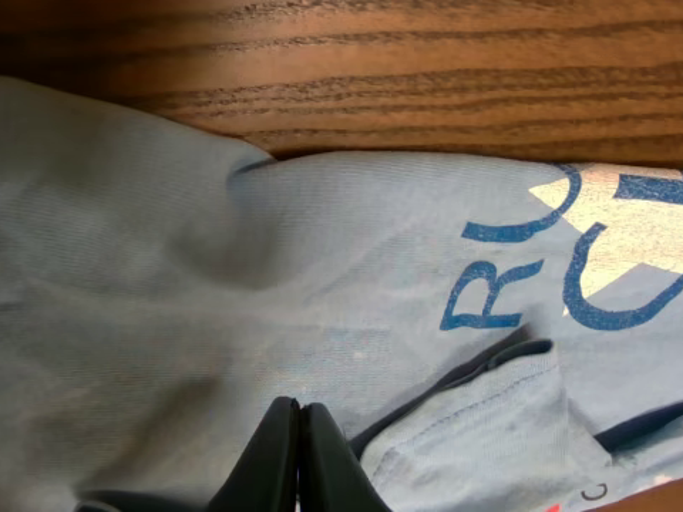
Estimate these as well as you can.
Please tell me the depth of the T-shirt at column 130, row 285 as seen from the camera. Reply in plain English.
That's 0.114 m.
Which sits in front relative to the camera, the spot at pixel column 340, row 472 or the spot at pixel column 100, row 346? Reply in plain English.
Looks like the spot at pixel column 340, row 472.
Which of the spot at pixel column 315, row 148 and the spot at pixel column 436, row 478 is at the greater distance from the camera? Reply in plain English.
It would be the spot at pixel column 436, row 478.
